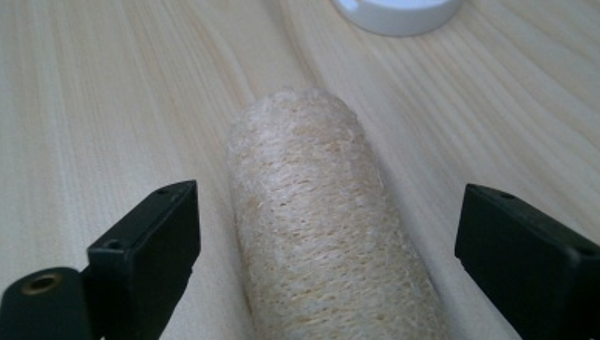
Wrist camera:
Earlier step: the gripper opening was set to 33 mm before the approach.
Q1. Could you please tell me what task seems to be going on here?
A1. Grasping the tan cylindrical object

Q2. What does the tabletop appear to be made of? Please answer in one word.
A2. Wood

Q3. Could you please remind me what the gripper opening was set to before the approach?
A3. 33 mm

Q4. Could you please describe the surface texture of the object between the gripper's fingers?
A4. It has a rough, fibrous texture with many small pits.

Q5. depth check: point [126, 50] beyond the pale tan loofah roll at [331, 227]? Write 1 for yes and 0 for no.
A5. 1

